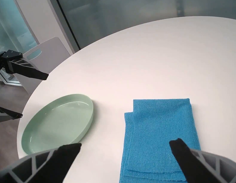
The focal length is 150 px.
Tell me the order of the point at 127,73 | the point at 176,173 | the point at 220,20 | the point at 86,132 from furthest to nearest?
the point at 220,20 > the point at 127,73 > the point at 86,132 > the point at 176,173

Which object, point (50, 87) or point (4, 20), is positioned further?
point (4, 20)

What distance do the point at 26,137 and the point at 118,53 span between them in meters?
0.42

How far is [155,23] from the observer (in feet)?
2.49

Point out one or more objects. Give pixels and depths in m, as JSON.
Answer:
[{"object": "napkin", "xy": [158, 146], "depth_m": 0.209}]

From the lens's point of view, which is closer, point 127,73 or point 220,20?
point 127,73

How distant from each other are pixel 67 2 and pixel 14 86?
9.460 ft

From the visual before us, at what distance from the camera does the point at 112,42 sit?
27.91 inches

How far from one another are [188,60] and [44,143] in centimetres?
42.1

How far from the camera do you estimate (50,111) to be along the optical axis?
396mm

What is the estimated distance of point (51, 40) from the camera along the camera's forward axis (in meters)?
1.12

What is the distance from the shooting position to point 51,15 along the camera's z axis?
120.8cm

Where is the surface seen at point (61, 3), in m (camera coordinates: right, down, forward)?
(-0.465, -0.734, 1.175)

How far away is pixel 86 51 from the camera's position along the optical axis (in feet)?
2.37

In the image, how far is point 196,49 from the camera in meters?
0.43

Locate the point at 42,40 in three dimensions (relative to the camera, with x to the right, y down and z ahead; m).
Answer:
(-0.785, -0.542, 1.501)

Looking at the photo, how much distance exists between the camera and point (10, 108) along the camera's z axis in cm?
235.9

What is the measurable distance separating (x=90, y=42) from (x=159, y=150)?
1269mm
